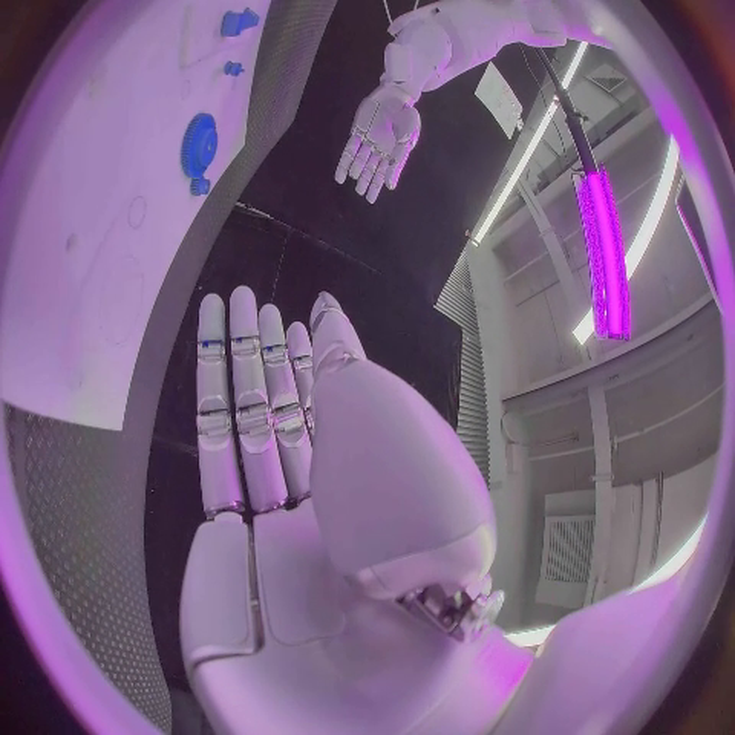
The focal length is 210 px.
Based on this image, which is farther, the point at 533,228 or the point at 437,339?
the point at 533,228

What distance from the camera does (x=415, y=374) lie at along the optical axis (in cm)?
103.6

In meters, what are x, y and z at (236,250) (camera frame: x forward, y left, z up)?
(0.685, 0.488, 0.370)

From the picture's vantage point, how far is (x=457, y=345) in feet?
4.130

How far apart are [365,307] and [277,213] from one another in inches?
21.13

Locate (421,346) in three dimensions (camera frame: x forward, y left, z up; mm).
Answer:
(1083, -331, 87)

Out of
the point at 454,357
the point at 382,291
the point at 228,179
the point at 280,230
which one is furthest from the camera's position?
the point at 454,357

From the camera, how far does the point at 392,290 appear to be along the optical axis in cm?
103.7

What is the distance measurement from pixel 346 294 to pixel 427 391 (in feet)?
1.898

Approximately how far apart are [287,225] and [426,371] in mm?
900

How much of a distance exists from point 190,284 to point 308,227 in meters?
0.745

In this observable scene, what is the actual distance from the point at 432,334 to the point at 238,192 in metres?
1.070

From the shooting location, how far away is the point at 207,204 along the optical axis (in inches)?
8.33

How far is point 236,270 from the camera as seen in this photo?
678mm

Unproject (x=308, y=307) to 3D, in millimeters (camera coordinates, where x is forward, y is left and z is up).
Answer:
(793, 204, 190)

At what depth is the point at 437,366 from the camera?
1129 millimetres

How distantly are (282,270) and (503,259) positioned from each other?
8.605 feet

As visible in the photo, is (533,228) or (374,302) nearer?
(374,302)

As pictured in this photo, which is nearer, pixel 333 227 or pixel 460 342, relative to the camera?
pixel 333 227

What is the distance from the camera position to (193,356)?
1.877ft

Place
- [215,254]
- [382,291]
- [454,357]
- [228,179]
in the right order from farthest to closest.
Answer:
[454,357], [382,291], [215,254], [228,179]

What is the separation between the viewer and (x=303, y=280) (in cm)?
79.9

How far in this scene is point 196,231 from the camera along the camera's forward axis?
211 millimetres
